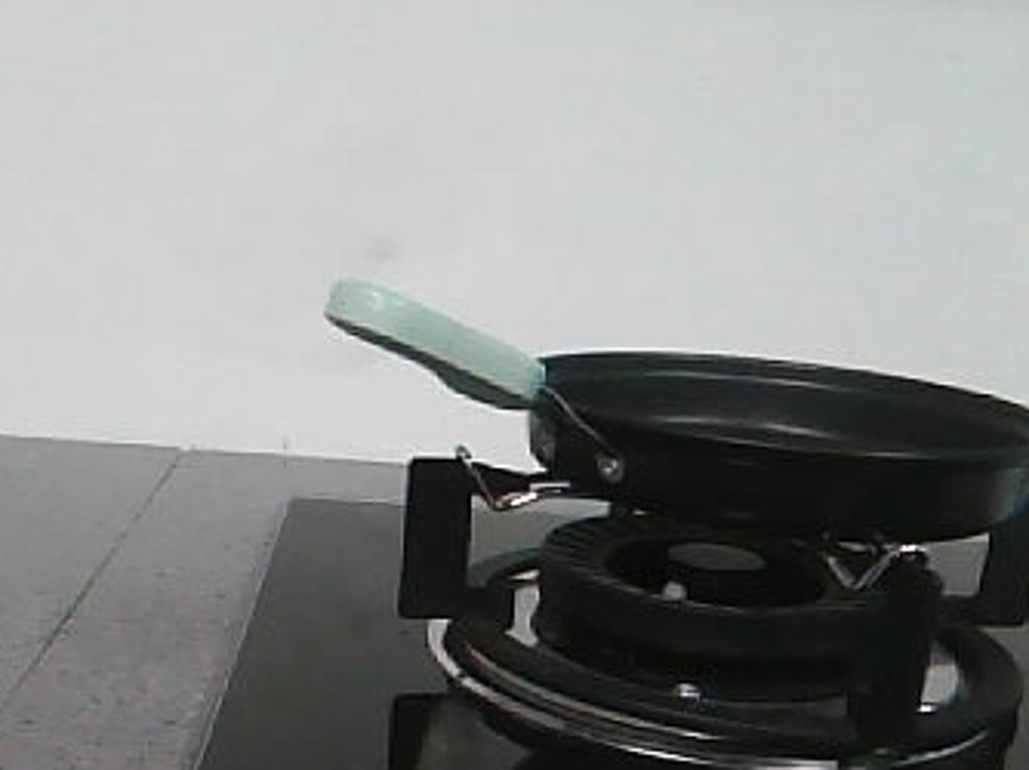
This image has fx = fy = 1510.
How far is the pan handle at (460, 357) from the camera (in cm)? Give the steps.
True span: about 6.0 cm
Opposite edges: (331, 298), (535, 392)
Apparent span = sqrt((535 - 331)^2 + (392 - 298)^2) = 225 px
Depth = focal length * true span / apparent span = 1510 * 6.0 / 225 = 40.3 cm
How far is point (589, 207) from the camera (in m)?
0.705
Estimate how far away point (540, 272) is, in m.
0.714
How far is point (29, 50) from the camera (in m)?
0.683
